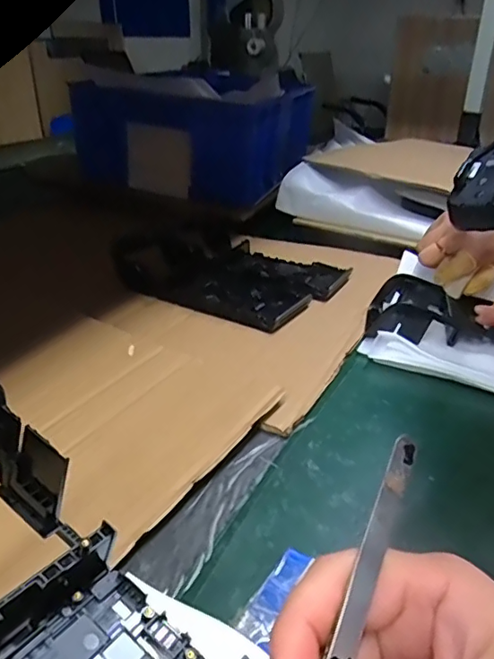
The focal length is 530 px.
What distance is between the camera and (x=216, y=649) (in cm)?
23.7

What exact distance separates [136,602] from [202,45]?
1884mm

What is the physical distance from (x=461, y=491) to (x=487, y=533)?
0.03 metres

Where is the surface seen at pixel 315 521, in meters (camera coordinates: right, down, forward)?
(0.041, 0.114, 0.317)

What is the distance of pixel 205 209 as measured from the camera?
2.497 ft

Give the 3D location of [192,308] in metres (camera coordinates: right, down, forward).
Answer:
(-0.056, -0.021, 0.544)

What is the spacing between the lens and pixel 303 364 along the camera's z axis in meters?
0.44

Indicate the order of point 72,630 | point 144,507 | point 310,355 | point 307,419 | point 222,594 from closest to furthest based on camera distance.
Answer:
1. point 72,630
2. point 222,594
3. point 144,507
4. point 307,419
5. point 310,355

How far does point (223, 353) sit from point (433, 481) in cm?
19.7

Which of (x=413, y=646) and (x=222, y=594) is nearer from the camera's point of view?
(x=413, y=646)

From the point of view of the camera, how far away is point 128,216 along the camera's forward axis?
812 mm

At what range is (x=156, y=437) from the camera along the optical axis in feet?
1.18

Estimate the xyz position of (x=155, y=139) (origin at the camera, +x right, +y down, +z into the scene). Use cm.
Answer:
(-13.3, -27.6, 77.4)

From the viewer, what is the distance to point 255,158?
76.6cm

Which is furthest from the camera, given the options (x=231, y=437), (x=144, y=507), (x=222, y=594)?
(x=231, y=437)

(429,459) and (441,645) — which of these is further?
(429,459)

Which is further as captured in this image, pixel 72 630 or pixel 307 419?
pixel 307 419

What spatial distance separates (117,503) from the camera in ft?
1.01

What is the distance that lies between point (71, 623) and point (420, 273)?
1.563 feet

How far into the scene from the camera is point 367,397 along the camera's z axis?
1.416 ft

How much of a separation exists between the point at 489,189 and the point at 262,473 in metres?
0.29

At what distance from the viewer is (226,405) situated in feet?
1.28

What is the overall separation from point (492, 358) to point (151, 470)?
0.30m
